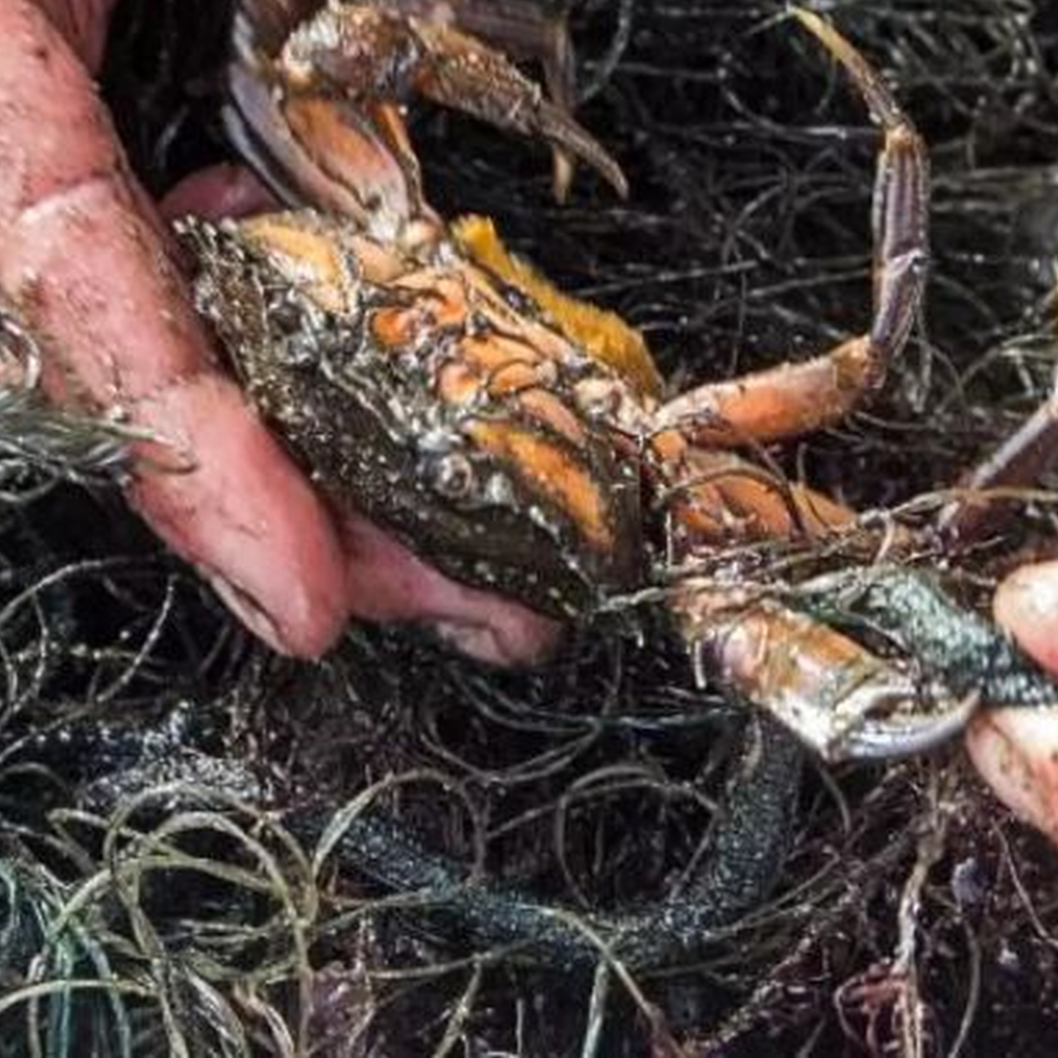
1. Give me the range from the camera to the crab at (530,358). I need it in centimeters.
It's roughly 33 centimetres from the lens.
